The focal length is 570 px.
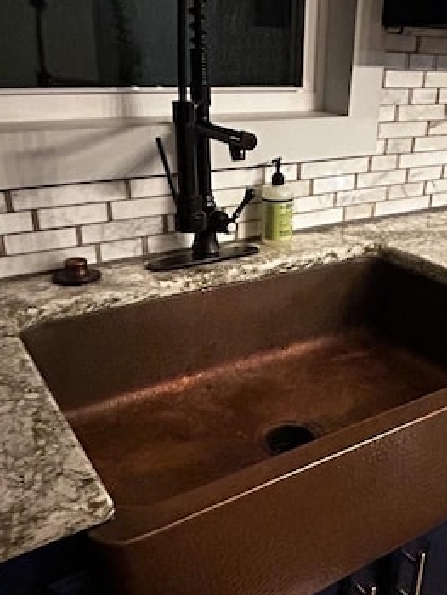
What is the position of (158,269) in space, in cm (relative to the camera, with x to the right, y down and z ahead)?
(-12, -6, 118)

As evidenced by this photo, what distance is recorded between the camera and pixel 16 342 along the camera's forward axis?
3.01ft

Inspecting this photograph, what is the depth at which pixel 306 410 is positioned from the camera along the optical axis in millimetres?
1115

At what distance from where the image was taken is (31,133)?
108 centimetres

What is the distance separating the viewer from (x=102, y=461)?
99 centimetres

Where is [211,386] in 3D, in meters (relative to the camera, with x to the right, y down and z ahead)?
(-0.02, 0.19, 1.19)

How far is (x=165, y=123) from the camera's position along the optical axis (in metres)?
1.19

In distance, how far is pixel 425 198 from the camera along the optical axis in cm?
161

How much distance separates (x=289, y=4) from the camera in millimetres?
1368

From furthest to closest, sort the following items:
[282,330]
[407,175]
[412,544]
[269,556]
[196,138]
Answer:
[407,175], [282,330], [196,138], [412,544], [269,556]

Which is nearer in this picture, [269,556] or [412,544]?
[269,556]

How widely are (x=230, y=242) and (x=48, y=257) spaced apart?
15.8 inches

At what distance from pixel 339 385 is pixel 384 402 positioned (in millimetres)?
104

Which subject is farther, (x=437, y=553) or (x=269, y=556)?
(x=437, y=553)

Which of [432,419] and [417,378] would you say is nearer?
[432,419]

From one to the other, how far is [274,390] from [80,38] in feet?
2.62

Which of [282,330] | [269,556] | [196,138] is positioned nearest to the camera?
[269,556]

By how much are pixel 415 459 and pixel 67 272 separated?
72cm

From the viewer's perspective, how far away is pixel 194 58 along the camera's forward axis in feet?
3.46

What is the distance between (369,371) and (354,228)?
1.32 ft

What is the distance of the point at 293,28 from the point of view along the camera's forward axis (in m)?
1.39

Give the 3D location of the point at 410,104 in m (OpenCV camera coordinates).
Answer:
(0.50, -0.51, 1.47)

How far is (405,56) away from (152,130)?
70cm
